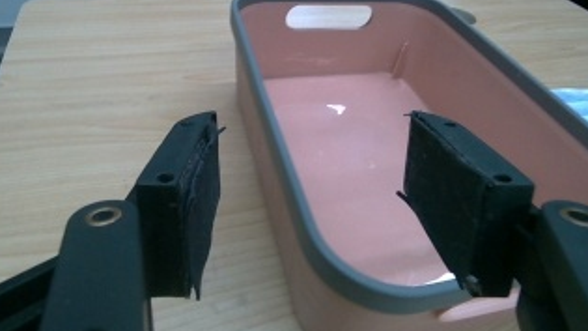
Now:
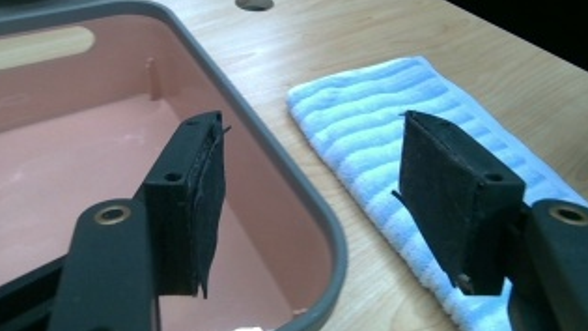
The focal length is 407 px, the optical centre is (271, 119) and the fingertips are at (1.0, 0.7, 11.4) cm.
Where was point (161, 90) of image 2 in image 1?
[402, 71]
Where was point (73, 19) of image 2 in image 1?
out of view
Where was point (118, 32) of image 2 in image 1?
[392, 17]
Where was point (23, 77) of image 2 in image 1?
[313, 38]
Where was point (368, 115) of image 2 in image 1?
out of view
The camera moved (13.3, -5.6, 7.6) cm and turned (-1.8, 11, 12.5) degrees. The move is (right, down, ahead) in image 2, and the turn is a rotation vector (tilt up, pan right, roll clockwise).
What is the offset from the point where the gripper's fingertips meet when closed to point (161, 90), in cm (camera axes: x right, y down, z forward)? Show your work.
Match in image 1: (402, 71)
Lens distortion: small
Corrected for the turn = (402, 71) rotated by (1.8, -11, -12.5) degrees = (307, 42)
Parallax in x = 307 - 161 = 146 px
Pixels from centre = 307 - 271 = 36 px
Depth = (focal length * move right - pixels from centre * move ahead) / parallax = (407 * 13.3 - 36 * 7.6) / 146 = (5413.1 - 273.6) / 146 = 5139.5 / 146 = 35.2 cm
Right of the camera = (x - centre x) * depth / focal length = (161 - 271) * 35.2 / 407 = -9.5 cm
Down from the camera = (y - centre y) * depth / focal length = (90 - 119) * 35.2 / 407 = -2.5 cm
From the fingertips = (right, down, depth) - fingertips = (-9.5, -2.5, 35.2) - (1.0, 0.7, 11.4) = (-10.5, -3.2, 23.8) cm
Would closing now pinch that exact spot? no
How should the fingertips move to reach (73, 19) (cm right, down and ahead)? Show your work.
Match in image 1: out of view, so can't triangulate
Estimated depth ≈ 29.5 cm
Right of the camera = (x - centre x) * depth / focal length = (73 - 271) * 29.5 / 407 = -14.4 cm
Down from the camera = (y - centre y) * depth / focal length = (19 - 119) * 29.5 / 407 = -7.2 cm
From the fingertips = (right, down, depth) - fingertips = (-14.4, -7.2, 29.5) - (1.0, 0.7, 11.4) = (-15.4, -7.9, 18.1) cm
Would closing now pinch that exact spot? no
